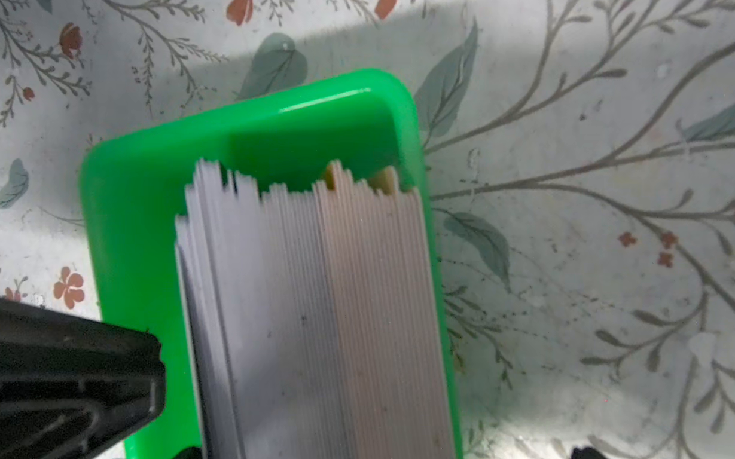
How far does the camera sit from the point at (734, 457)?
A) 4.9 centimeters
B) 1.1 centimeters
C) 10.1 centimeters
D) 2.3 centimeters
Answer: C) 10.1 centimeters
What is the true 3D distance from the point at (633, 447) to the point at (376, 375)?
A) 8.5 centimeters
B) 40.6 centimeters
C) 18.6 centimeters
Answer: A) 8.5 centimeters
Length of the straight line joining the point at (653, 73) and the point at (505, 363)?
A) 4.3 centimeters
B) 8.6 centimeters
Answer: B) 8.6 centimeters
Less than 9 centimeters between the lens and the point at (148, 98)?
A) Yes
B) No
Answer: B) No
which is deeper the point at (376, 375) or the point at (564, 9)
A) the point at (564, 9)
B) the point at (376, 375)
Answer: A) the point at (564, 9)
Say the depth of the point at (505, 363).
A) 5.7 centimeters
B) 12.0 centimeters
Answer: B) 12.0 centimeters
